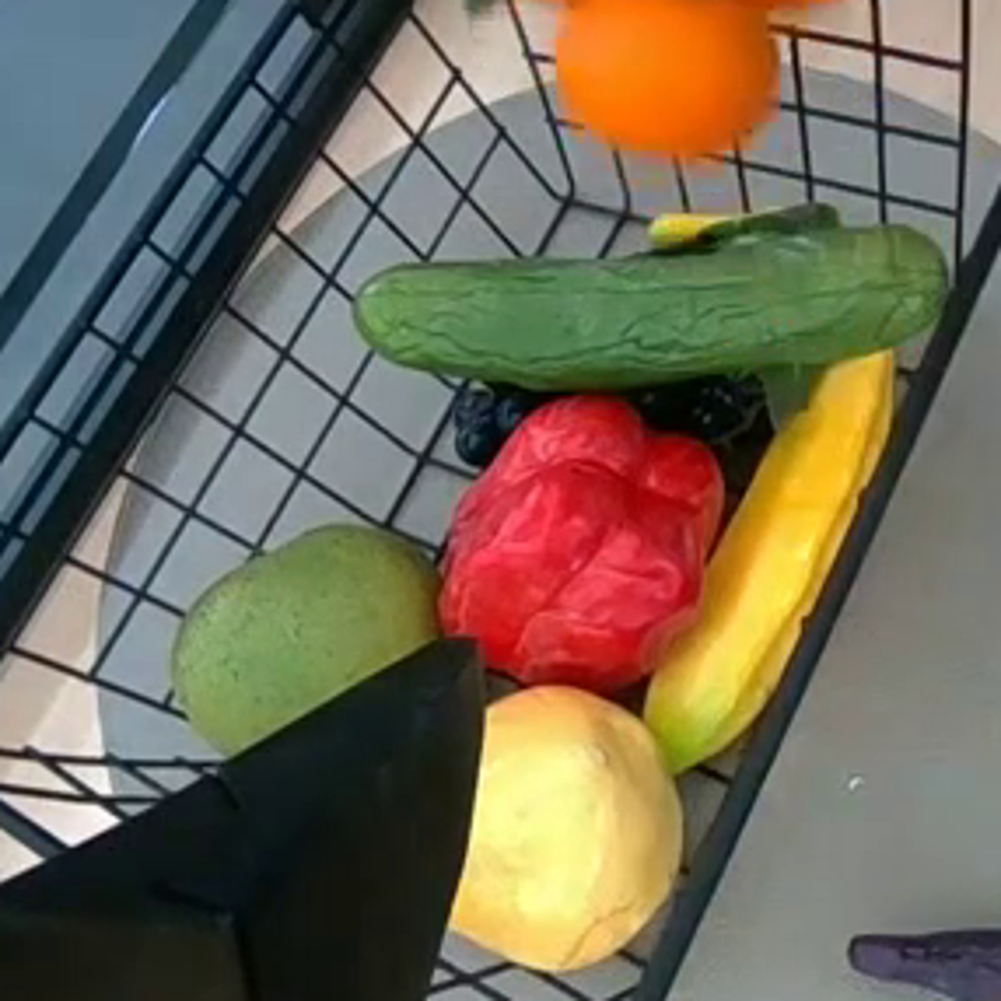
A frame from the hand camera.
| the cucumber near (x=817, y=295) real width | 3.1 centimetres |
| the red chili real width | 6.6 centimetres |
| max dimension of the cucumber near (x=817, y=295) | 15.4 centimetres |
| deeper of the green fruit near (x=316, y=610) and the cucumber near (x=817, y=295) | the green fruit |
